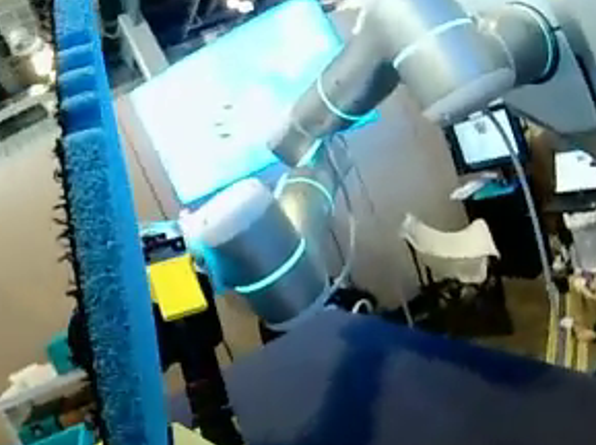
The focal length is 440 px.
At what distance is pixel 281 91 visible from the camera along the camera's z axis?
1882 mm

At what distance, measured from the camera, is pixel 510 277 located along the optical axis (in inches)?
99.50

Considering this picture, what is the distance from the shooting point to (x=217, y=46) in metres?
1.860

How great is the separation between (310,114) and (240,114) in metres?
1.336

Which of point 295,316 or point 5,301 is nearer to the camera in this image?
point 295,316

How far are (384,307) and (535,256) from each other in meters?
1.027

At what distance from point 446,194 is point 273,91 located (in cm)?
137.8

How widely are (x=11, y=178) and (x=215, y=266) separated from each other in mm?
2301

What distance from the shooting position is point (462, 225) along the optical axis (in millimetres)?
2711

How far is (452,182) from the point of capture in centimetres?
270.5

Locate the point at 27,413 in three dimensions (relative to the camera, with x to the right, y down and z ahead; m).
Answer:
(-1.340, 0.994, 1.772)

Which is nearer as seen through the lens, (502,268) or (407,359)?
(407,359)

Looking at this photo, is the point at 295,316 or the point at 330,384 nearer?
the point at 295,316

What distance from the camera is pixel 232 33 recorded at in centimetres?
183.6

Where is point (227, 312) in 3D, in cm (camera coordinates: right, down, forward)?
(-38.7, 50.4, 240.2)

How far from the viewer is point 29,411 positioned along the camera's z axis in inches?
70.20

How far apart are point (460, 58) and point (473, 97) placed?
4.4 cm

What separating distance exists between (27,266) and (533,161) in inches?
121.01

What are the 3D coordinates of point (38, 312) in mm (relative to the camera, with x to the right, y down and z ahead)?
(-1468, 512, 2140)

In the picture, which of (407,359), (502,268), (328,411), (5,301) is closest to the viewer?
(328,411)

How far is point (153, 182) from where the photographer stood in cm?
228.3

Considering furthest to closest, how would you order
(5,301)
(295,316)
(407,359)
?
(5,301), (407,359), (295,316)

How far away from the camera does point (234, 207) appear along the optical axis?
45.6 centimetres
